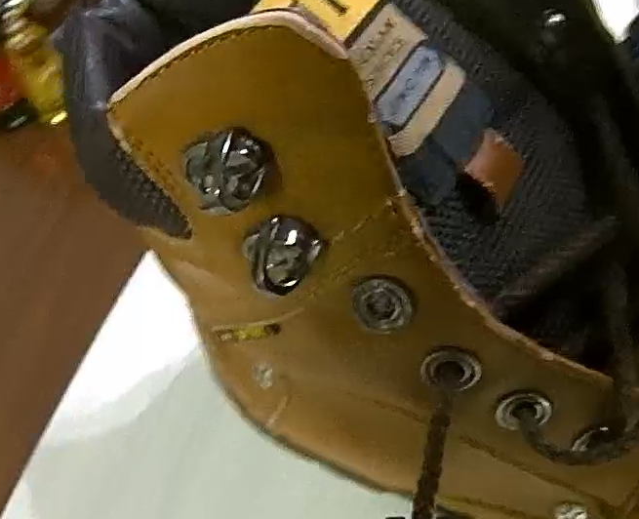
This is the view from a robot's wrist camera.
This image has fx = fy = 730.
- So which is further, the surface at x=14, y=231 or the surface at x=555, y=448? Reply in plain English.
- The surface at x=14, y=231 sits farther back.
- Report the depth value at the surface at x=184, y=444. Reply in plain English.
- Somewhere near 0.286 meters.
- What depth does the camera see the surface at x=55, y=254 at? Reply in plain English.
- About 1.470 meters from the camera.
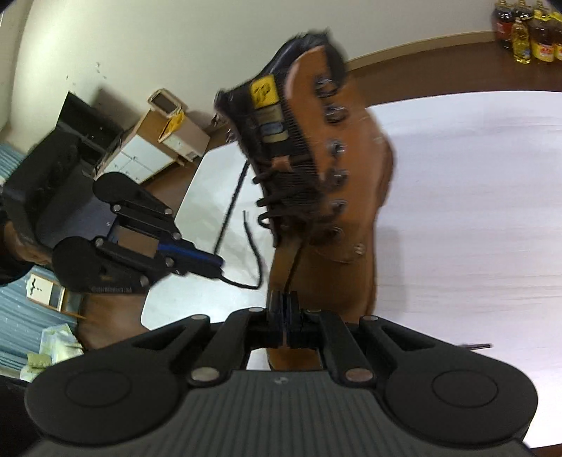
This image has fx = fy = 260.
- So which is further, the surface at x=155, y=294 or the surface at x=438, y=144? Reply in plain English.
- The surface at x=155, y=294 sits farther back.
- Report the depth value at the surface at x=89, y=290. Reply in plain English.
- Somewhere near 0.144 meters.
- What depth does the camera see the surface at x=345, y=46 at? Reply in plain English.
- About 1.376 meters from the camera.
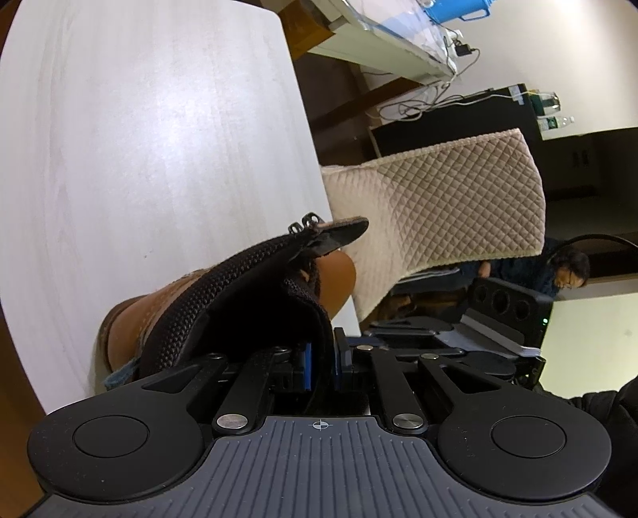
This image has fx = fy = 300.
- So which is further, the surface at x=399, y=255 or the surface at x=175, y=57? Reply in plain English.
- The surface at x=399, y=255 sits farther back.
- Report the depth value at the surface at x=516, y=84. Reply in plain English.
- Somewhere near 1.017 meters.
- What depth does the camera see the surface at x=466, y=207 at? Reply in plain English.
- About 0.870 meters from the camera.
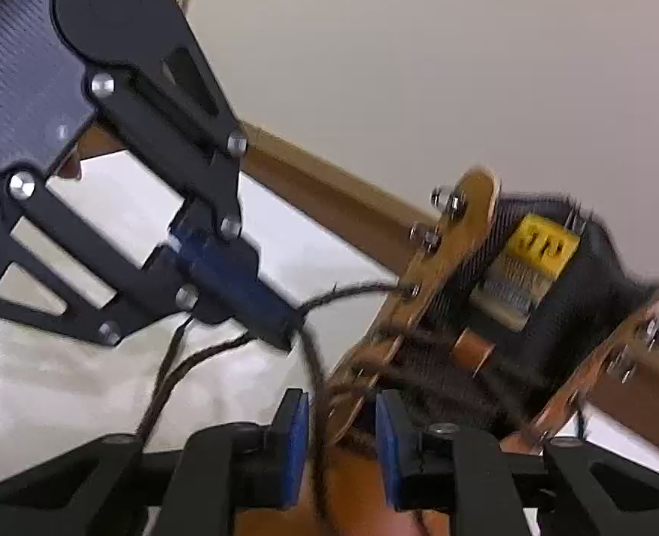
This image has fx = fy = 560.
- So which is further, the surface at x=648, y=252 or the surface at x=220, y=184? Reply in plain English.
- The surface at x=648, y=252 sits farther back.
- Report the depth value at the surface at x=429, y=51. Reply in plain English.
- Somewhere near 1.753 meters.
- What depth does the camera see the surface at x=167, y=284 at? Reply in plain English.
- About 0.158 meters from the camera.
